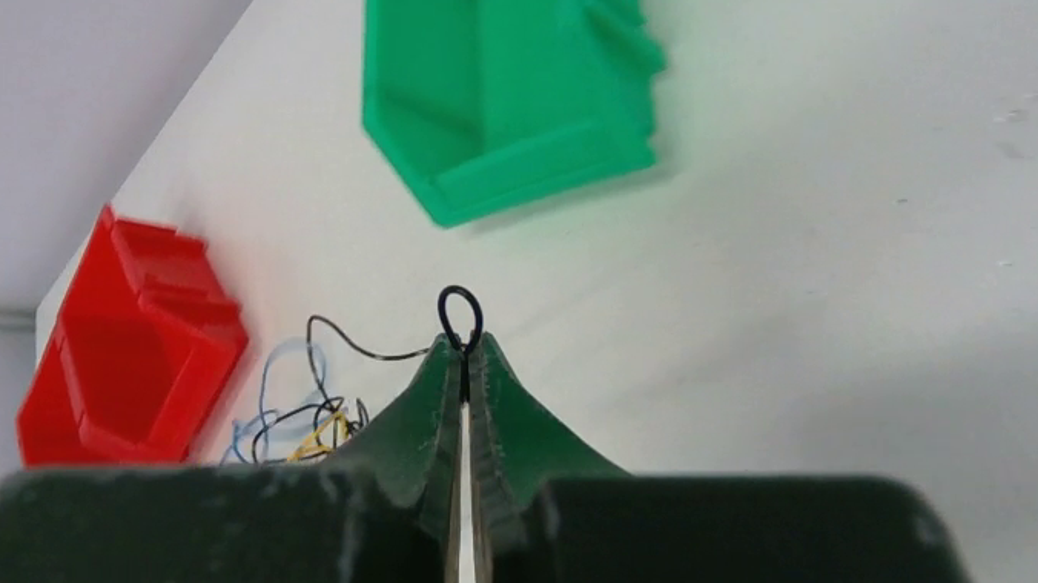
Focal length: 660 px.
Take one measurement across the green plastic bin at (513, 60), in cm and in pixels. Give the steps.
Actual span: about 13.8 cm
Edge pixels: (364, 59), (664, 59)
Apparent span = 664 - 364 = 300 px
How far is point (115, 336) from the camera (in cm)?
57.1
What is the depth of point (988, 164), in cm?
21.1
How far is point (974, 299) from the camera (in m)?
0.21
